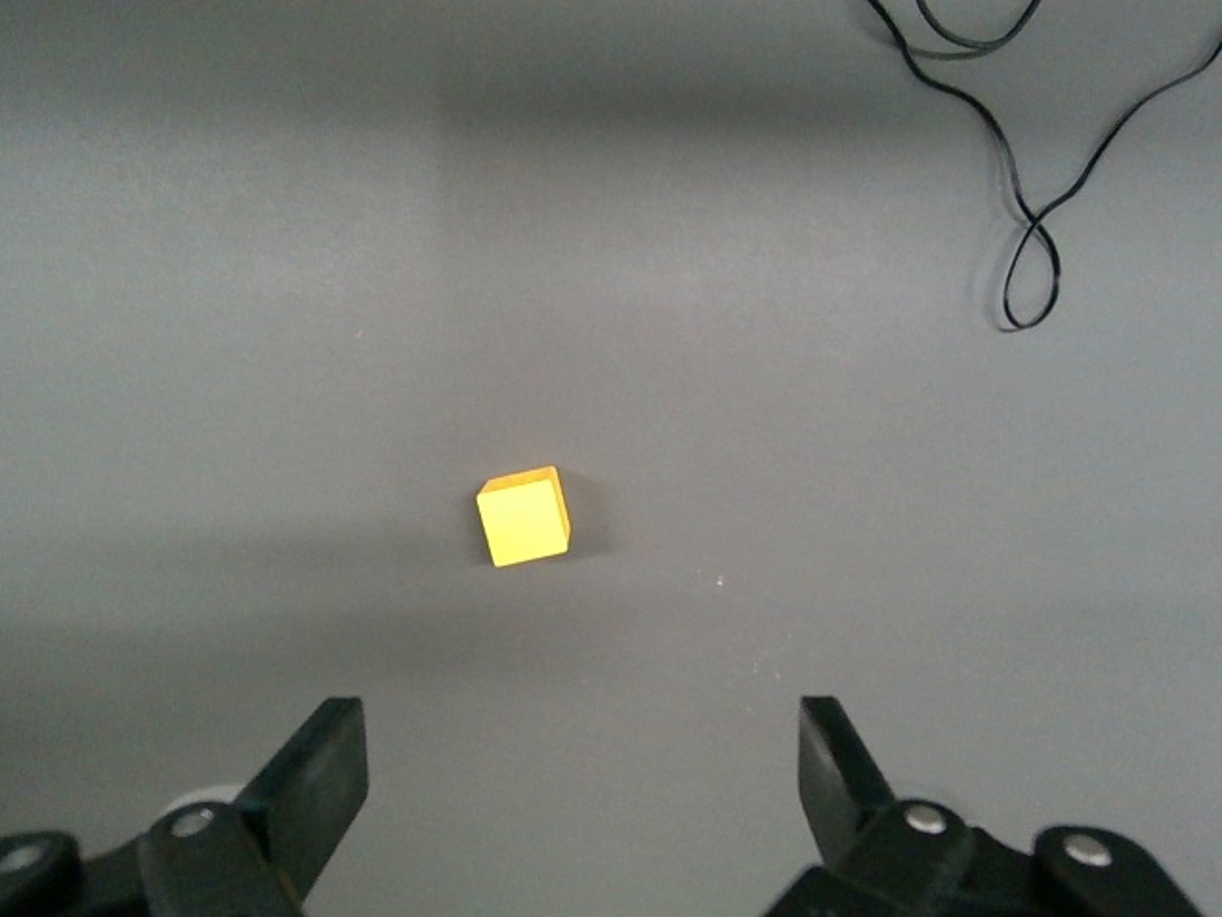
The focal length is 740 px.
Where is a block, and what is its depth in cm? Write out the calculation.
Position in the image: (524, 514)
Opposite edges: (514, 475), (534, 559)
Apparent span = √((534 − 514)² + (559 − 475)²) = 86 px
True span ≈ 5.7 cm
Depth = focal length × true span ÷ apparent span = 740 × 5.7 ÷ 86 = 49.0 cm
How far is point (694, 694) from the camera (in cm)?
55.8
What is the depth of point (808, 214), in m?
0.502
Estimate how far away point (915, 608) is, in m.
0.553
